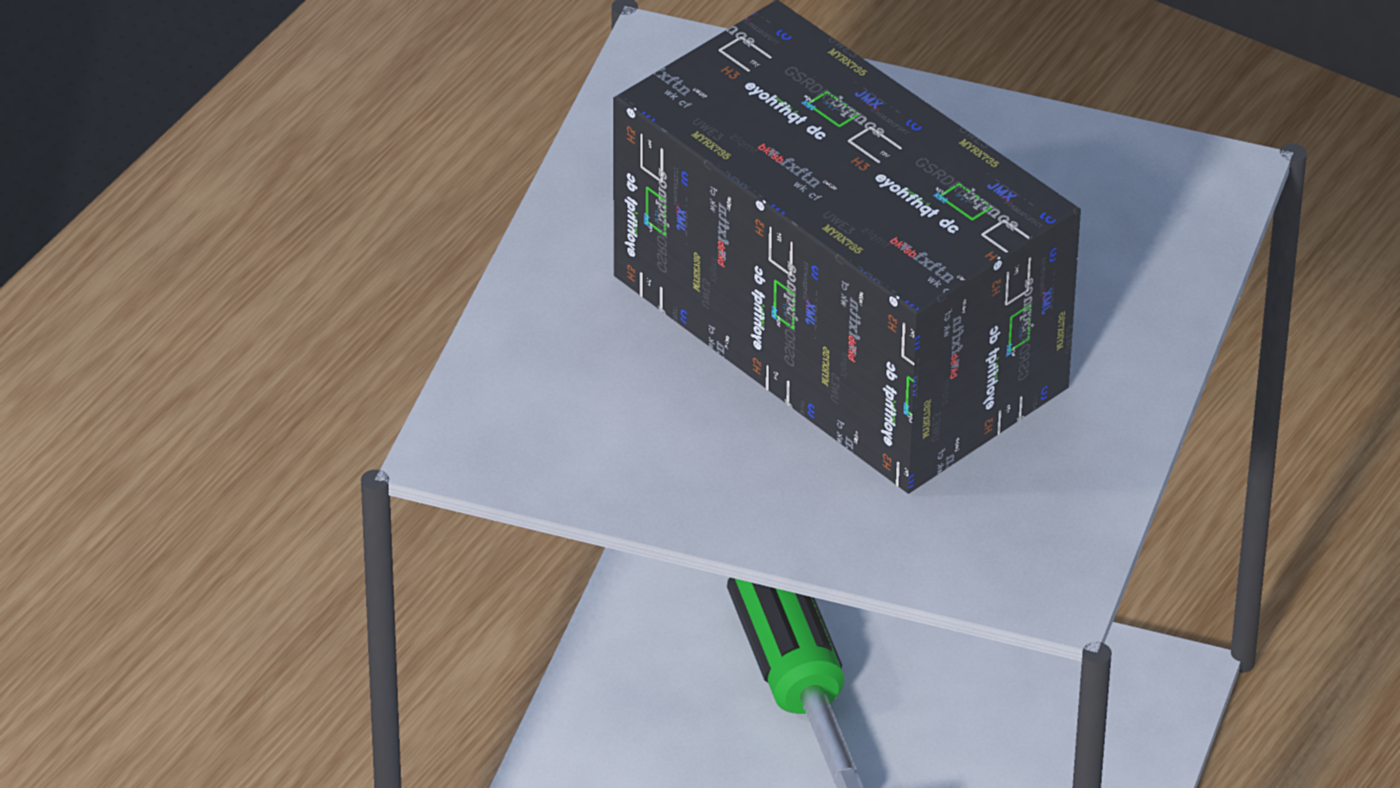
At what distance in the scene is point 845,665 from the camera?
202.1cm

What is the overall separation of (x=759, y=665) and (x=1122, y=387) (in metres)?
0.248

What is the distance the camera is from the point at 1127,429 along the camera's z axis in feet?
5.849

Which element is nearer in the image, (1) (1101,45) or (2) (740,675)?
(2) (740,675)

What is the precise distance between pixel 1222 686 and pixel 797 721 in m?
0.143

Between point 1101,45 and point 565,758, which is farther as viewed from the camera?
point 1101,45

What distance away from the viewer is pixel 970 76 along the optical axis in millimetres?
2247

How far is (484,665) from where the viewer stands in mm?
2027

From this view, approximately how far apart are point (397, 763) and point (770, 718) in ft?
0.641

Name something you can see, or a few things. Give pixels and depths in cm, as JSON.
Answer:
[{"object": "screwdriver", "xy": [797, 663], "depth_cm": 198.7}]

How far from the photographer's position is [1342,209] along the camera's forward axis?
2196 millimetres

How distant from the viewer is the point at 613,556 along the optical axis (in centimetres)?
205.7

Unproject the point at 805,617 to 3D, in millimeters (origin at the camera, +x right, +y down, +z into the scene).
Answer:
(35, 74, 2003)

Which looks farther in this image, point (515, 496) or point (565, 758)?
point (565, 758)

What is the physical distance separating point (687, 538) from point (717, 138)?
11.8 cm

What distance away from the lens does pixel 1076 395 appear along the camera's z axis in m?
1.793

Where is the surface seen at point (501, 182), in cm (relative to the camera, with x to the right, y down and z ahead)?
(-7.2, -7.7, 220.3)

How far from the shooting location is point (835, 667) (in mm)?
1991
